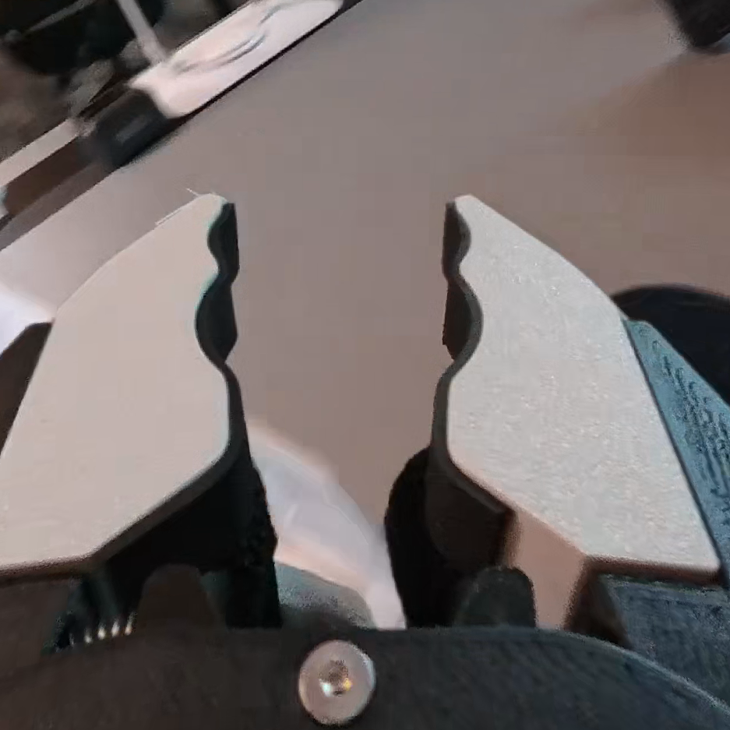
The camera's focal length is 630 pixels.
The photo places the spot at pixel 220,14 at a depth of 1.985 meters.
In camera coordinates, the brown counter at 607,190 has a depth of 0.341 meters.
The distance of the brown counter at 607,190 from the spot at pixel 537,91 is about 0.120 meters.
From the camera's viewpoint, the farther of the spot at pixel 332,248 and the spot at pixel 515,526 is the spot at pixel 332,248.
